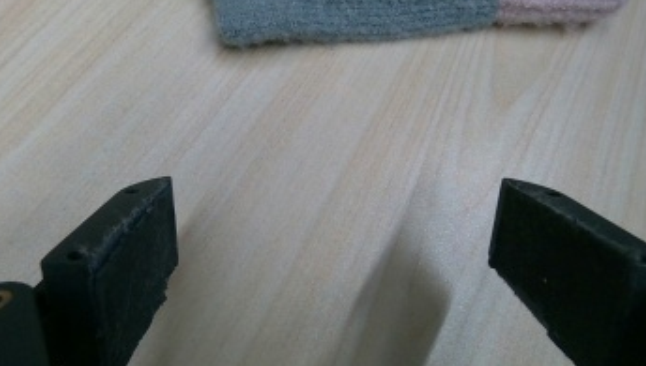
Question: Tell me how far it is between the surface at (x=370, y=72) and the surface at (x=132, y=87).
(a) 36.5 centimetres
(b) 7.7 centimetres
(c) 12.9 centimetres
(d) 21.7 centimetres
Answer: b

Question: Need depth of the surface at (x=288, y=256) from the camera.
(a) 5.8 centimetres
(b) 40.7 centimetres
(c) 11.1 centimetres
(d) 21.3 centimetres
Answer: c

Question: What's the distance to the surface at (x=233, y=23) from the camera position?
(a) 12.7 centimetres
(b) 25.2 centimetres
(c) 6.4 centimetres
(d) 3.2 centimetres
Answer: a

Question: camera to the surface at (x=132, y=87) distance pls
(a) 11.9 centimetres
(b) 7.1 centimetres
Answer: a

